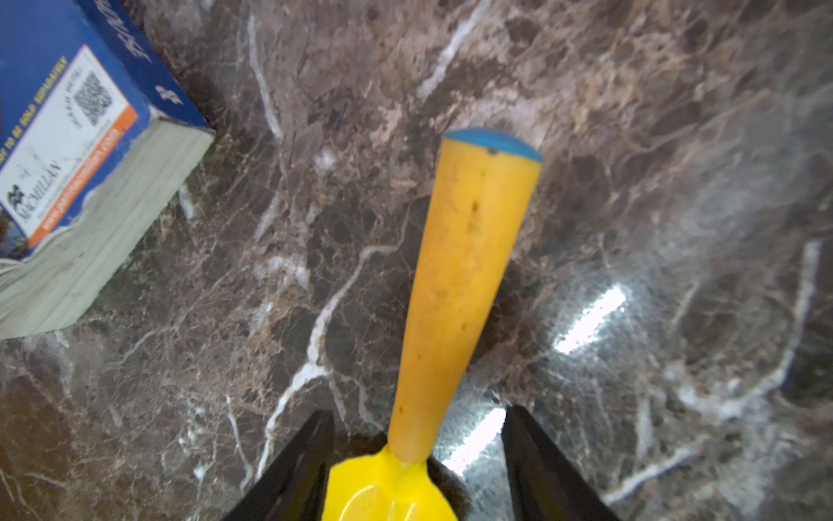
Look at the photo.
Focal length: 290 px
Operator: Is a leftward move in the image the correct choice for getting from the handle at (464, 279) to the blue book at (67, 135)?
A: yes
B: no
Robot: A
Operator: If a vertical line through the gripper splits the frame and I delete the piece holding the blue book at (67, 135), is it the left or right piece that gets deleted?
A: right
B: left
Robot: B
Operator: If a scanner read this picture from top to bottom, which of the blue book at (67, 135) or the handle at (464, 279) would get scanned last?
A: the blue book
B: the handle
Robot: B
